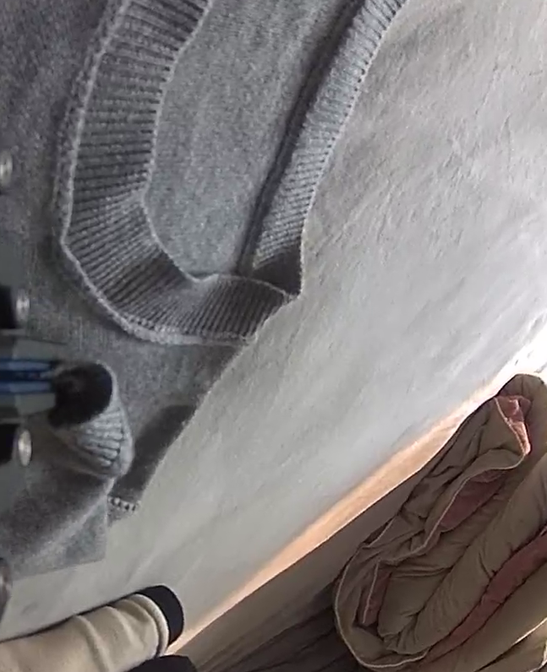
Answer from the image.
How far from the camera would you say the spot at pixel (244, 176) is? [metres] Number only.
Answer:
0.192
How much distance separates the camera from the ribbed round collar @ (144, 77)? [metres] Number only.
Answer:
0.139
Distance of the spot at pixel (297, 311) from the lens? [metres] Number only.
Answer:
0.276
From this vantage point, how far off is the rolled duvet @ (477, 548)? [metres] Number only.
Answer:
0.806
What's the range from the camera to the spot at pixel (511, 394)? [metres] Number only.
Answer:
0.799
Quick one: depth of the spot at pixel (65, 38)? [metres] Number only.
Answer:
0.118
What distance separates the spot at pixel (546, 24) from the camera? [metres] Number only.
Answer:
0.253
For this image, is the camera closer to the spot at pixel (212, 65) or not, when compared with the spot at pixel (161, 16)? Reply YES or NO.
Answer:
NO
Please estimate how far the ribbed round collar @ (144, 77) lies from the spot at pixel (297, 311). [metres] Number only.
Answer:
0.152
